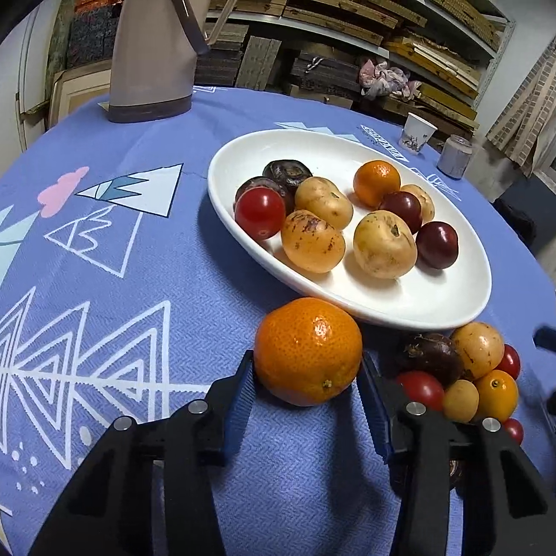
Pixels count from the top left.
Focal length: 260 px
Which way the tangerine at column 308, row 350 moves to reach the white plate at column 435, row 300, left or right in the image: right.
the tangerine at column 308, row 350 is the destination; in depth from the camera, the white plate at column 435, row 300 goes closer
